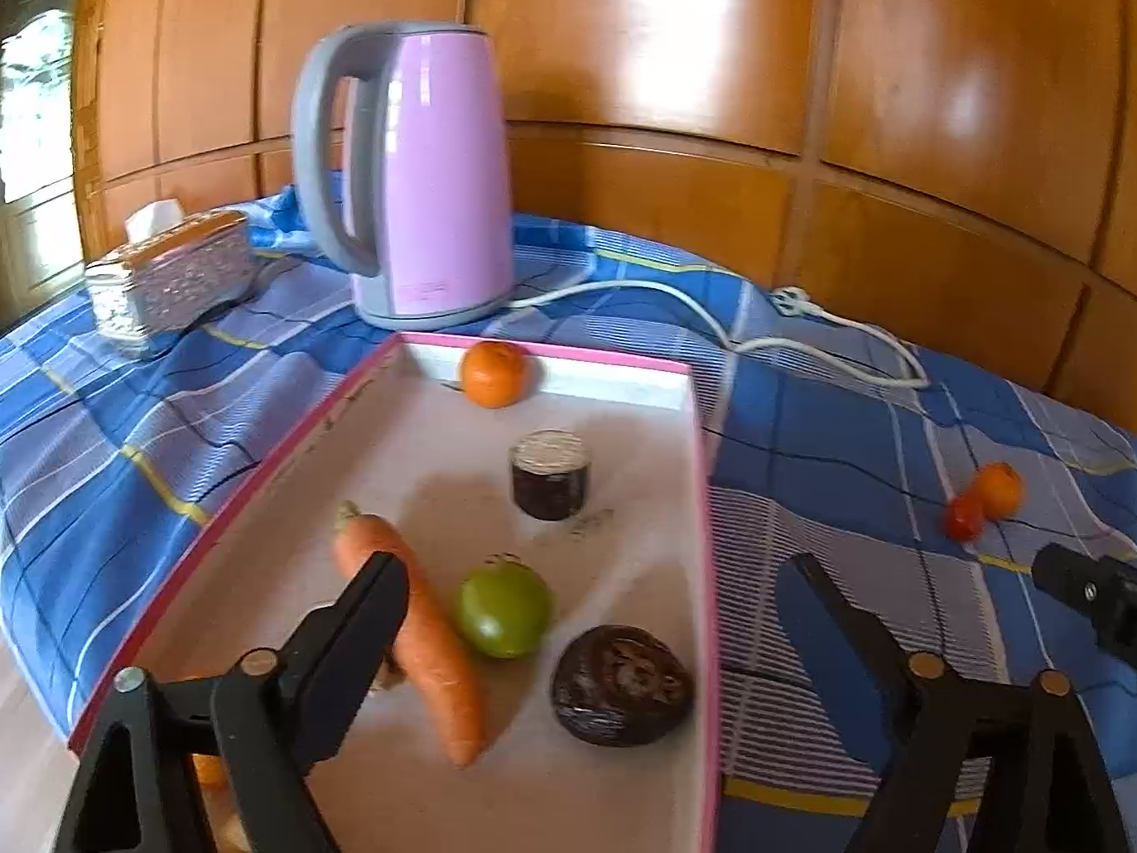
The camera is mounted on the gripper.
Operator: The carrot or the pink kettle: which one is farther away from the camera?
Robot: The pink kettle.
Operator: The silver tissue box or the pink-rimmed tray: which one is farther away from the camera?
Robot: The silver tissue box.
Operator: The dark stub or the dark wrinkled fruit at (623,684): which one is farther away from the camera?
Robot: The dark stub.
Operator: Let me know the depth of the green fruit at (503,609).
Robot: 15.1 centimeters.
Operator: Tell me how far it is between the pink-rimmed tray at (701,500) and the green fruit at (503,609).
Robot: 9.2 centimeters.
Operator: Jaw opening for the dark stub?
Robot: 3.4 centimeters.
